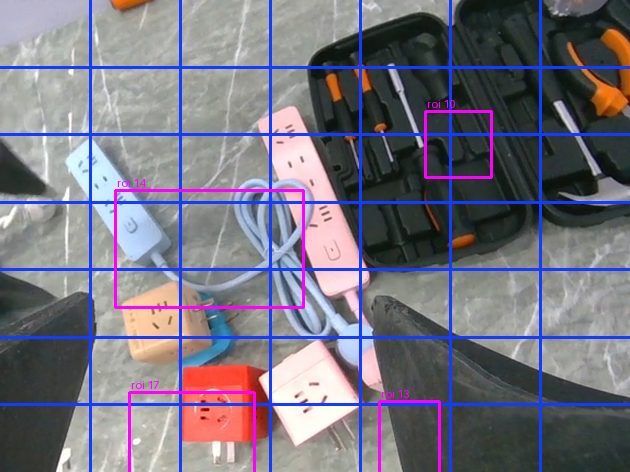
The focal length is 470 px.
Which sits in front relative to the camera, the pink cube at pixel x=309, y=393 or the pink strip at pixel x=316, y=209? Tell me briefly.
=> Closer: the pink cube
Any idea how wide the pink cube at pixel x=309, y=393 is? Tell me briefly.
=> My estimate is 6.0 cm.
